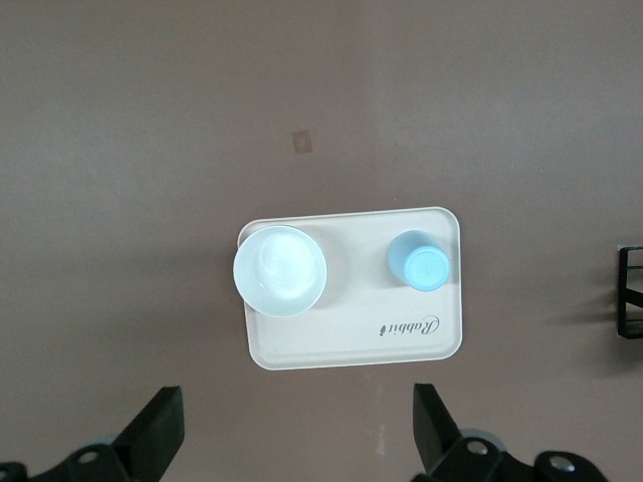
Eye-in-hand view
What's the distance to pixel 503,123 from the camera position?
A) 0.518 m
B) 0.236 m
A

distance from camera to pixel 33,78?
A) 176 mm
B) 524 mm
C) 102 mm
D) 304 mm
B

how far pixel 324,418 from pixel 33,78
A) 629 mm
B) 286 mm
A

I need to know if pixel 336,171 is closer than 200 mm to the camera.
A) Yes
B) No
B

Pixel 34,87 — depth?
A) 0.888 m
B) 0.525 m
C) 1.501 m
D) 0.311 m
B

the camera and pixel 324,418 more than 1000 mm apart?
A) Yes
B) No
B

